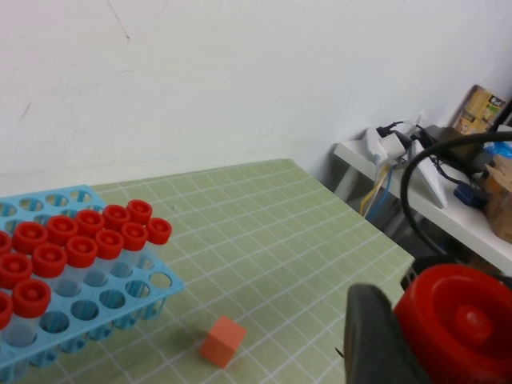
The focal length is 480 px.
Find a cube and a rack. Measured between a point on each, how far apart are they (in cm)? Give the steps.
Cube: pixel (222, 341), depth ≈ 51.8 cm
Rack: pixel (48, 196), depth ≈ 57.7 cm
Offset across the image ≈ 26.0 cm
Depth offset = 57.7 - 51.8 = 5.9 cm
Distance = √(offset across the image² + depth offset²) = √(26.0² + 5.9²) = 26.7 cm
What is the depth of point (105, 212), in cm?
49.9
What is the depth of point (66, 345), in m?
0.467
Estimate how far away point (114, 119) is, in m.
0.650
